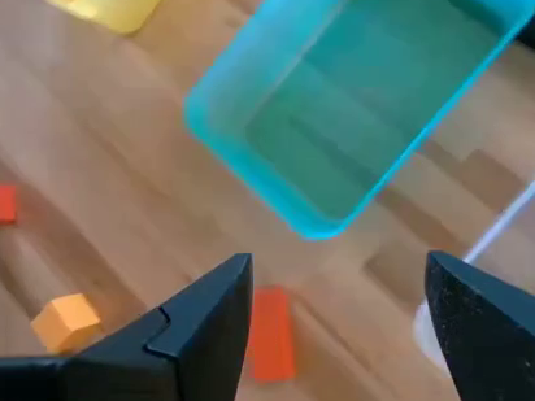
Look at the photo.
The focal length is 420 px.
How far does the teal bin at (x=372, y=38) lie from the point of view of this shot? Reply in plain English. The teal bin at (x=372, y=38) is at a depth of 30.3cm.
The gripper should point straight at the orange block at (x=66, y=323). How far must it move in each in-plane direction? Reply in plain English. Lining up the fingers on the orange block at (x=66, y=323) means moving them 18.8cm to the left and 14.1cm down.
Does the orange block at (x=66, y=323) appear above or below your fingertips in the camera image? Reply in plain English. In the camera image, the orange block at (x=66, y=323) is below the fingertips.
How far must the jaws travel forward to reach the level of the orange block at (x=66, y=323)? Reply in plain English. Measured along the approach axis, the fingertips are short of the orange block at (x=66, y=323) by 16.2cm.
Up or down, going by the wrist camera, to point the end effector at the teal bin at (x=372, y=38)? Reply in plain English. From the wrist cam's viewpoint, getting the tool on the teal bin at (x=372, y=38) means going up.
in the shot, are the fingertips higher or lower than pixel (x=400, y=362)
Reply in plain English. In the shot, the fingertips appear higher than pixel (x=400, y=362).
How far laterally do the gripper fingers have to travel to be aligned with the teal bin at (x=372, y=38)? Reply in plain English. The off-center distance of the teal bin at (x=372, y=38) from the gripper centerline is 3.7cm to the right.
